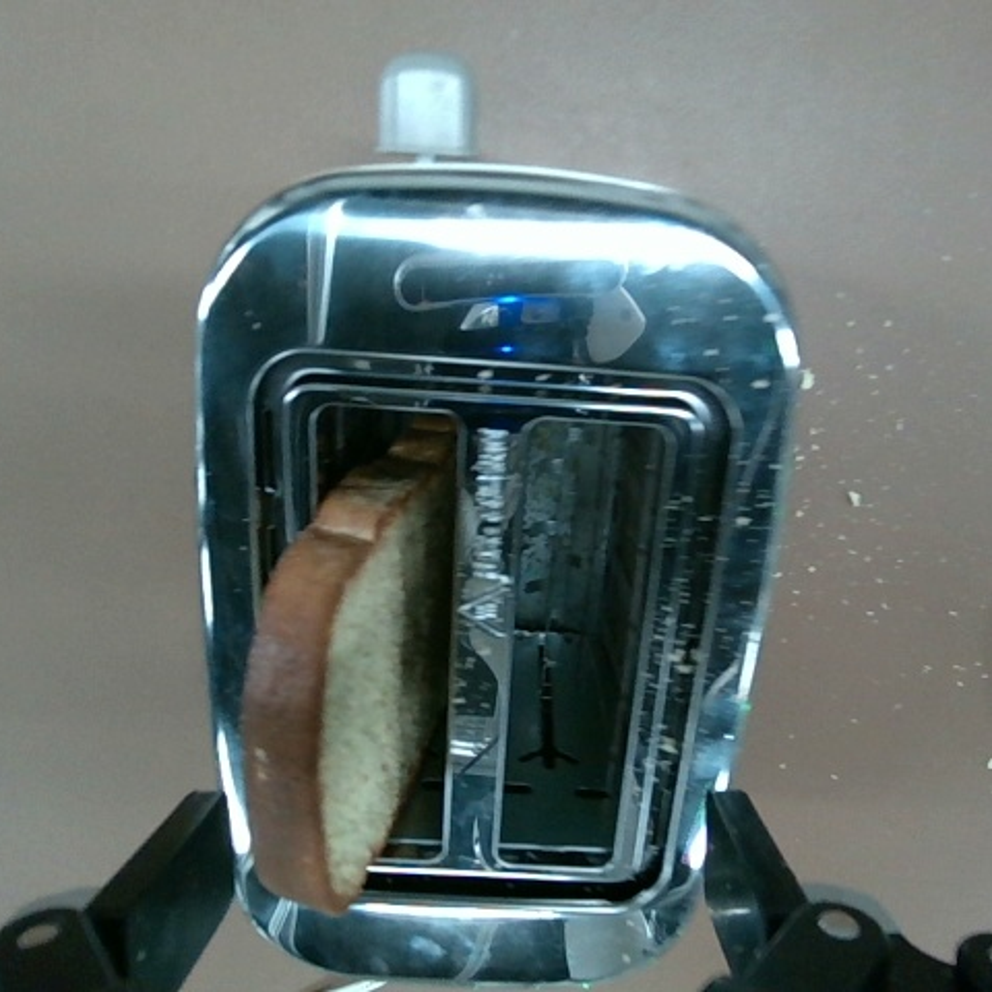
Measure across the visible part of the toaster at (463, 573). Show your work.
Actual size ≈ 14.9 cm
Endpoints: (201, 567), (769, 580)
Size in pixels = √((769 - 201)² + (580 - 567)²) = 568 px
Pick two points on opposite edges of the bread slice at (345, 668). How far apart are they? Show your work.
Actual size ≈ 11.2 cm
Endpoints: (324, 909), (364, 467)
Size in pixels = √((364 - 324)² + (909 - 467)²) = 444 px
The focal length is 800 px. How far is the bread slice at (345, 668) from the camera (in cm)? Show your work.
Depth = focal length · actual size / size in pixels = 800 · 11.2 / 444 = 20.2 cm
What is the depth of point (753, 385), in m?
0.193
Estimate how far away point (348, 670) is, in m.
0.186
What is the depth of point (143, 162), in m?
0.341
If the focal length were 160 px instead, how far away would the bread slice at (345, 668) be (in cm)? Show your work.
Depth = focal length · actual size / size in pixels = 160 · 11.2 / 444 = 4.0 cm
